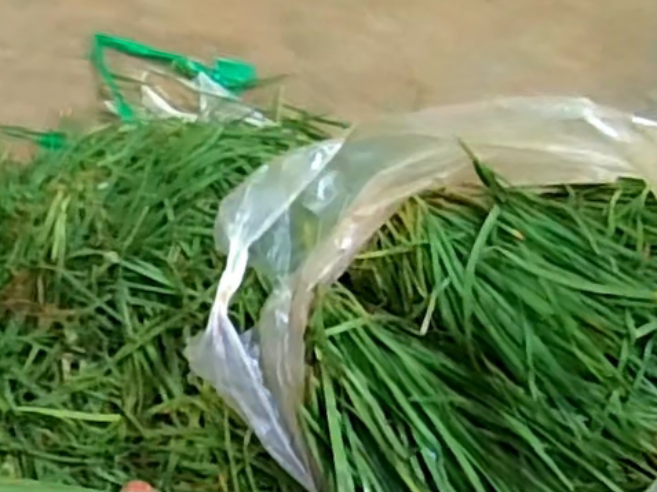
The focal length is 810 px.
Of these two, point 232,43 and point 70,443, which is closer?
point 70,443

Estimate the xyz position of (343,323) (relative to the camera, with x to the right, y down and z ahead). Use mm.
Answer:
(16, 79, 821)

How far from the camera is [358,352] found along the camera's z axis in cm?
81.2

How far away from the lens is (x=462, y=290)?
79.9cm

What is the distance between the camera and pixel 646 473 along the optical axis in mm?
717

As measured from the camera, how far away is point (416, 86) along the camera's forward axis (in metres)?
1.252

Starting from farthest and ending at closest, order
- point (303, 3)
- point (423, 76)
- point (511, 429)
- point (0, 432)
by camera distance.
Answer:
point (303, 3) → point (423, 76) → point (0, 432) → point (511, 429)

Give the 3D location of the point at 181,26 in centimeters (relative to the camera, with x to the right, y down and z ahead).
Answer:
(-23.9, -35.3, 138.9)

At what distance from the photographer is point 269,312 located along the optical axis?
32.64 inches

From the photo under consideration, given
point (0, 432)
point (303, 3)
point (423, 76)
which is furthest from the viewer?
point (303, 3)

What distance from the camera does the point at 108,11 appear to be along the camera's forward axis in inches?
55.11

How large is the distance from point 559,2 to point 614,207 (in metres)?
0.683

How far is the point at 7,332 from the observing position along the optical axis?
887mm

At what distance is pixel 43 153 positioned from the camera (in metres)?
1.137

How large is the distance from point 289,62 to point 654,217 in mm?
689

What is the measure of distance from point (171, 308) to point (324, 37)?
61.8cm

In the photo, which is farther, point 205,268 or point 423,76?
point 423,76

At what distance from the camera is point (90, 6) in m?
1.404

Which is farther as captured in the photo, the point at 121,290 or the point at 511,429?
the point at 121,290

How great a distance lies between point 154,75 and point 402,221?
0.560 m

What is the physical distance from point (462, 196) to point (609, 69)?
46.6 centimetres

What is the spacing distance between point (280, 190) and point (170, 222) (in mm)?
169

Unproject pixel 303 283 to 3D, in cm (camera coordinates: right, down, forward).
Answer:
(-2.4, 3.9, 82.1)
